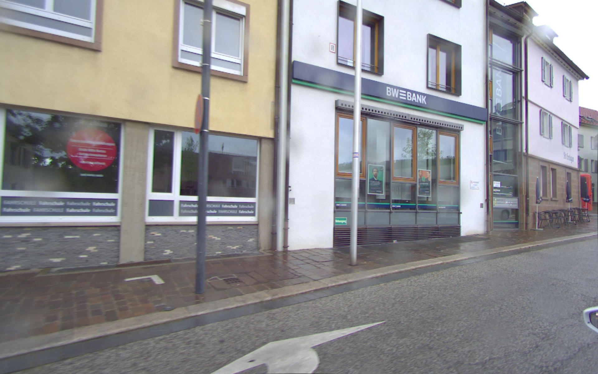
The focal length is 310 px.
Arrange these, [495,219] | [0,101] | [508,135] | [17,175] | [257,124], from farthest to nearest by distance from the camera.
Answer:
[508,135], [495,219], [17,175], [257,124], [0,101]

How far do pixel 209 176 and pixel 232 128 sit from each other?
6.45 metres

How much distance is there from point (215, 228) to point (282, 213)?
5.54 ft

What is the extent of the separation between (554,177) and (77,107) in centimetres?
2067

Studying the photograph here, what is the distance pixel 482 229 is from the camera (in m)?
11.5

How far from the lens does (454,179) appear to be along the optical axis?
1090cm

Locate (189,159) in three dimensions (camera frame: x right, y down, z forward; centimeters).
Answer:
(-484, -123, 1324)

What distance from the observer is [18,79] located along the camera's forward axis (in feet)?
18.6

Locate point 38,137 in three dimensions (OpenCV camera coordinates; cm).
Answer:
(-855, -161, 997)

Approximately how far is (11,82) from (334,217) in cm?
738

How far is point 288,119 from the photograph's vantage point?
7966 millimetres

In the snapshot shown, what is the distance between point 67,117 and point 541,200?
62.7 feet

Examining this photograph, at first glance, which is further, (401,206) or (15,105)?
(401,206)

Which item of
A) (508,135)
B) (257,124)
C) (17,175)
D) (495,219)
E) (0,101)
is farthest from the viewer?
(508,135)

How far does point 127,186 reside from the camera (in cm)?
652

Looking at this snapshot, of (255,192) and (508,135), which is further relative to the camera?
(508,135)

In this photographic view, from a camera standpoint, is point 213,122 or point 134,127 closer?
point 134,127

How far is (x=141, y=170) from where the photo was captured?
666 cm

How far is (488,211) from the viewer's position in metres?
12.7

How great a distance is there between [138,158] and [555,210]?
19738mm

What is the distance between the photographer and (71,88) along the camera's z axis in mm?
6054

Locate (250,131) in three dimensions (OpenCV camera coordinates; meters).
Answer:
(-1.27, -1.41, 7.74)

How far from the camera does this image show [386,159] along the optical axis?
958 centimetres
